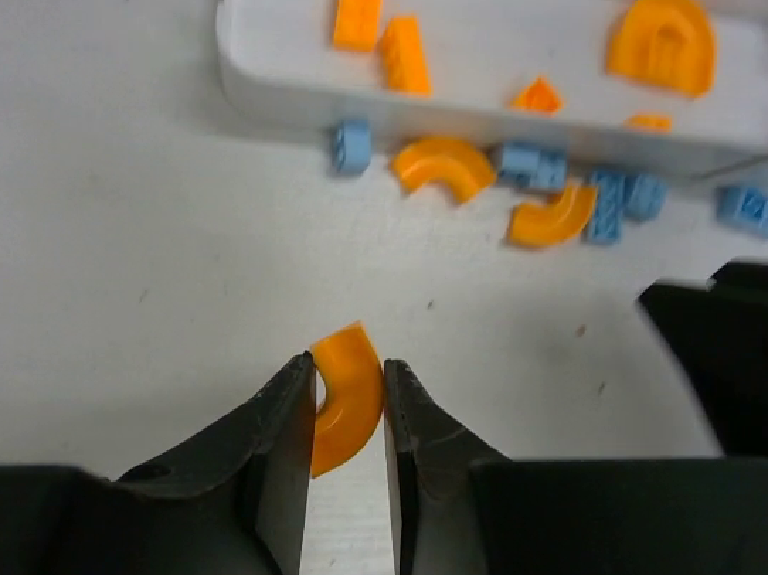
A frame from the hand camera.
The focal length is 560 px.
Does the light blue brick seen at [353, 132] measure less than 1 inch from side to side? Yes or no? Yes.
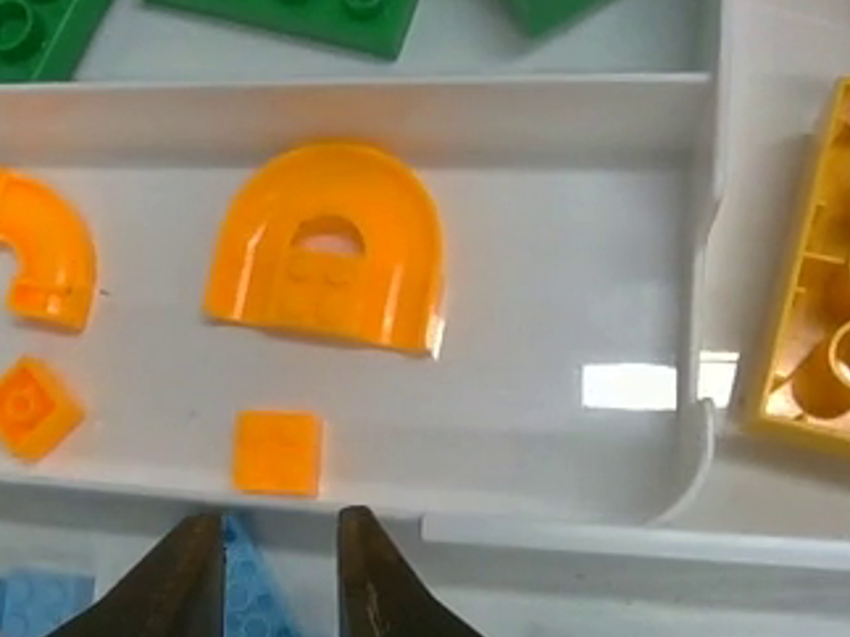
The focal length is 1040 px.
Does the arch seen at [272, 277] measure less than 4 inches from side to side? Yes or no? Yes.
